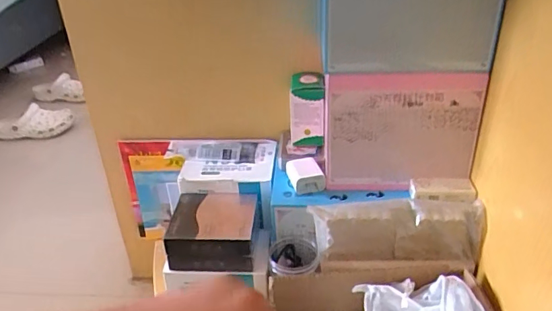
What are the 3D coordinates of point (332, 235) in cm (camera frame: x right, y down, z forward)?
(7.4, 10.5, 62.4)

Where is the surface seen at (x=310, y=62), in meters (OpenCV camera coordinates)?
(0.053, -0.141, 0.720)

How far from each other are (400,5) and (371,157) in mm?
200

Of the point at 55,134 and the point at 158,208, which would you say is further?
the point at 55,134

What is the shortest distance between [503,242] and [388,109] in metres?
0.211

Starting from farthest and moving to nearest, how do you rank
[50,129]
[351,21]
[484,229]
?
[50,129], [484,229], [351,21]

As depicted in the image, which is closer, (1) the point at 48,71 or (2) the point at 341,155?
(2) the point at 341,155

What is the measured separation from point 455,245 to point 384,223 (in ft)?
0.310

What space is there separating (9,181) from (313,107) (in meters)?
1.216

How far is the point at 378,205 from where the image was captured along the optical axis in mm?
623

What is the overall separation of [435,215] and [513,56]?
0.211 metres

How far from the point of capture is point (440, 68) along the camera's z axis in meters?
0.567

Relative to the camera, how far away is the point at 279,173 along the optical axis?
701 mm

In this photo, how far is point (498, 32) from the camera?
0.530m

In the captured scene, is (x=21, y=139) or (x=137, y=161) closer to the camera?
(x=137, y=161)

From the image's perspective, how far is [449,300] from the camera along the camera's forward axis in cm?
53.9

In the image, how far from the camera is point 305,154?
71.9cm

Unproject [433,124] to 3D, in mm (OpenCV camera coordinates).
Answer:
(201, -39, 605)

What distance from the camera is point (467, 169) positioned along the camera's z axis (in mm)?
633

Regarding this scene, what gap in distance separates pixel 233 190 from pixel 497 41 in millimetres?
403

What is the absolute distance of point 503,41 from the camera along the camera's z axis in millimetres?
528

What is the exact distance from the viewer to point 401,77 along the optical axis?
22.67 inches

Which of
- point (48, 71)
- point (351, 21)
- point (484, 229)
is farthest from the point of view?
point (48, 71)
